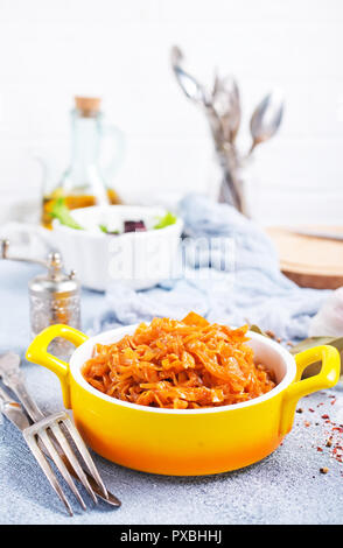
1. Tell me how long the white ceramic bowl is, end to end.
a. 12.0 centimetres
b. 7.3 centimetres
a. 12.0 centimetres
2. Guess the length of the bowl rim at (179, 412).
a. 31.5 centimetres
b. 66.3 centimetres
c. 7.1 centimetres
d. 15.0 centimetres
d. 15.0 centimetres
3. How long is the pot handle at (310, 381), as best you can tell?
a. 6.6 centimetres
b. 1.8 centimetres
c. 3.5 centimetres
a. 6.6 centimetres
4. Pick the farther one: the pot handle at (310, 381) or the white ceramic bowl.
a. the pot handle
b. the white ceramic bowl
b. the white ceramic bowl
